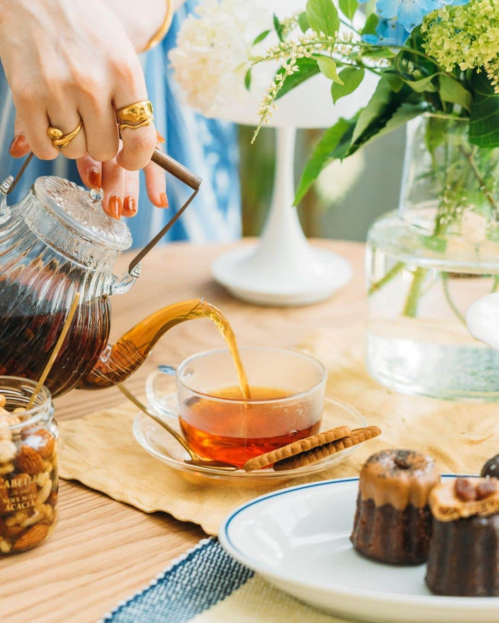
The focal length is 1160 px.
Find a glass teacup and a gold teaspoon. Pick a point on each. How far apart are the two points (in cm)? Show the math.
Glass teacup: pixel (238, 415), depth ≈ 71.6 cm
Gold teaspoon: pixel (177, 437), depth ≈ 76.0 cm
Offset across the image ≈ 4.4 cm
Depth offset = 76.0 - 71.6 = 4.4 cm
Total distance = √(offset across the image² + depth offset²) = √(4.4² + 4.4²) = 6.2 cm
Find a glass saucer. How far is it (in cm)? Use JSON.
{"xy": [178, 454], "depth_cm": 75.2}
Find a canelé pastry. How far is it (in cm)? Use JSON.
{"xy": [395, 507], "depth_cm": 60.4}
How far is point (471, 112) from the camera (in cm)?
78.8
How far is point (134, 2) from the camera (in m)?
0.98
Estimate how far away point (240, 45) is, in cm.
89.5
